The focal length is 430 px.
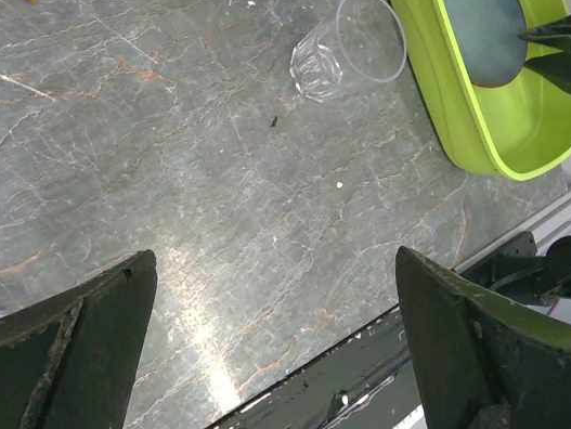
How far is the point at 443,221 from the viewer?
0.537 metres

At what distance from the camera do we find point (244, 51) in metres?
0.405

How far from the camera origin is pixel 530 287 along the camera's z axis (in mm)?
505

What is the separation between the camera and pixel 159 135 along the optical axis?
0.356 m

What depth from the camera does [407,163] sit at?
1.674 ft

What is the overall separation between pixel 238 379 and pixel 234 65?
28.8cm

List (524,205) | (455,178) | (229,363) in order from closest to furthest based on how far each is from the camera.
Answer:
(229,363) → (455,178) → (524,205)

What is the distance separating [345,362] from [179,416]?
173 mm

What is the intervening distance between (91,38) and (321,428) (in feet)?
1.326

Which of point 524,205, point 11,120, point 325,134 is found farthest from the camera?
point 524,205

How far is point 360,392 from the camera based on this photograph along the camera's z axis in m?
0.443

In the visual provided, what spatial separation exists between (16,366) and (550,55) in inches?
25.58

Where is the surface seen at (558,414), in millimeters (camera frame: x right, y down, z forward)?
(41, 30, 64)

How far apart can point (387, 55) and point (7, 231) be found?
43.3cm

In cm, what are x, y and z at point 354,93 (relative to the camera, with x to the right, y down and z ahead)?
(7.8, -13.6, 47.6)

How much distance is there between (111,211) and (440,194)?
392 mm

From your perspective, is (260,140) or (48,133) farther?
(260,140)

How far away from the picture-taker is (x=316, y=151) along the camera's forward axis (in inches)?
17.37

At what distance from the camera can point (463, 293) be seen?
101mm

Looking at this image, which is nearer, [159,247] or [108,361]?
[108,361]

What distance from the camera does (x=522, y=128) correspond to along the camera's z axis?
25.09 inches

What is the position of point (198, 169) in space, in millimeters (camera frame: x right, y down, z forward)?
(-76, -40, 372)

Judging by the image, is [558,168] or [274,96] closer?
[274,96]
